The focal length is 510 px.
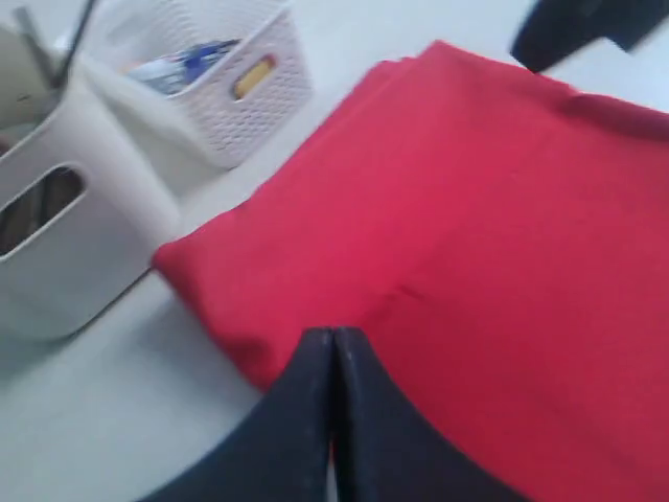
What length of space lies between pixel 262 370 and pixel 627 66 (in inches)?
14.22

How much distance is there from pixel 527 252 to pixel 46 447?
0.327 metres

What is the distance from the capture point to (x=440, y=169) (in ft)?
1.215

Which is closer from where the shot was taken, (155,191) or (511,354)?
(511,354)

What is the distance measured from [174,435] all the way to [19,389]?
5.35 inches

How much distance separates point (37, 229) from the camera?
1.082 feet

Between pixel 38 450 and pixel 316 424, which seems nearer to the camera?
pixel 316 424

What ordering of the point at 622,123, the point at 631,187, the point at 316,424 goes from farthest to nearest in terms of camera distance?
the point at 622,123, the point at 631,187, the point at 316,424

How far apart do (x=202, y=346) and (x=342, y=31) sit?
1.208 feet

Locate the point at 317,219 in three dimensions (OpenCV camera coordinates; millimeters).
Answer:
(-10, -6, 355)

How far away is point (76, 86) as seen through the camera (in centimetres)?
31.6

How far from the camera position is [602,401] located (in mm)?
255

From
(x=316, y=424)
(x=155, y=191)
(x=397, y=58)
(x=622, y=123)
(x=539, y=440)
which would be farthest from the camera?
(x=397, y=58)

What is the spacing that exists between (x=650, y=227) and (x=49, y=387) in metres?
0.402

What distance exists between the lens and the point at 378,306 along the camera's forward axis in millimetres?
316

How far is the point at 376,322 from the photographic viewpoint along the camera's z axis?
310 millimetres

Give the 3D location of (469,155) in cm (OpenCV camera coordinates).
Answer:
(10.0, -5.3, 37.4)

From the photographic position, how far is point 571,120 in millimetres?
372

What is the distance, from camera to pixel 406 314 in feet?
1.016

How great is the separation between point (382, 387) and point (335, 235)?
0.844 ft

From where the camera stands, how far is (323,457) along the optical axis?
0.231ft

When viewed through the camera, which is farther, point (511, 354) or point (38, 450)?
point (38, 450)

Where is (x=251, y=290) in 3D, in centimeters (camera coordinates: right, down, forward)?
(-5.1, 3.9, 32.3)
